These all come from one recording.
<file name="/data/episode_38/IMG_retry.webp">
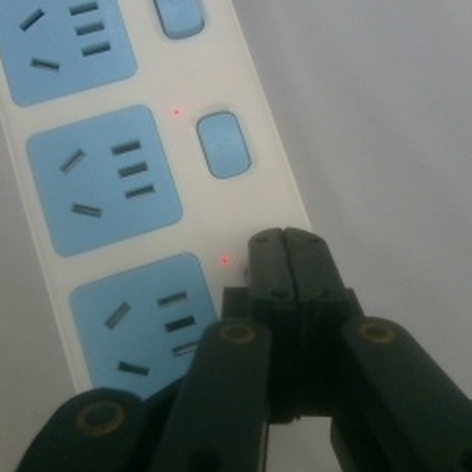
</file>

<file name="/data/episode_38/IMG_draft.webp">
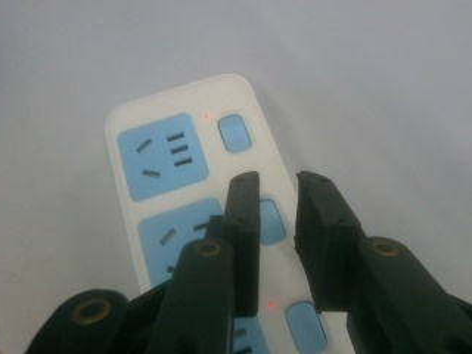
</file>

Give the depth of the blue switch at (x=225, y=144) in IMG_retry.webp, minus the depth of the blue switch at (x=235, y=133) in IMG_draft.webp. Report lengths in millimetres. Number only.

-28

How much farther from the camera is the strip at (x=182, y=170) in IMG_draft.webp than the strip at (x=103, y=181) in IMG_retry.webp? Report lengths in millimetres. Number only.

25

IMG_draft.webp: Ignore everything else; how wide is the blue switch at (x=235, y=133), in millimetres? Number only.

11

